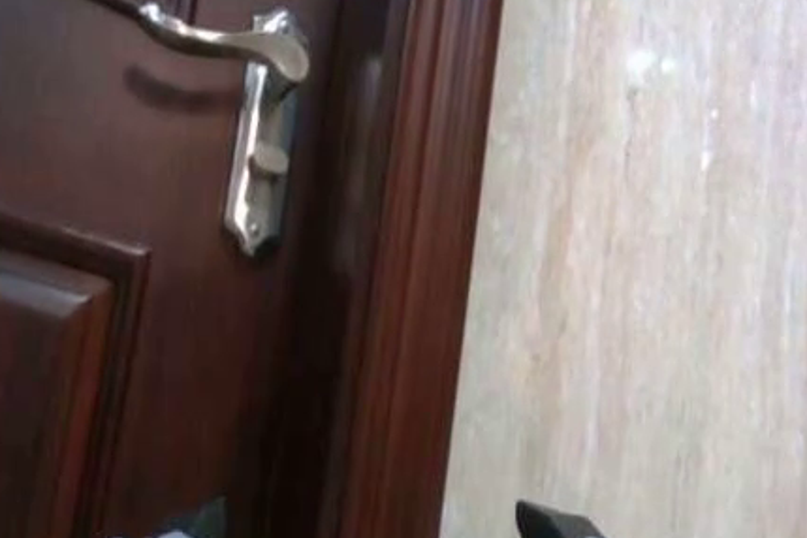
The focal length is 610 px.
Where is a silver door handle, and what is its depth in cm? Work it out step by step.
Position in the image: (281, 51)
Endpoints: (144, 5), (307, 69)
Span in pixels = √((307 - 144)² + (69 - 5)²) = 175 px
True span ≈ 11.2 cm
Distance from the camera = focal length × true span / span in pixels = 610 × 11.2 / 175 = 39.0 cm
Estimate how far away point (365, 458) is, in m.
0.367
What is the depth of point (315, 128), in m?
0.478
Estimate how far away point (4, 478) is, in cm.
39.0
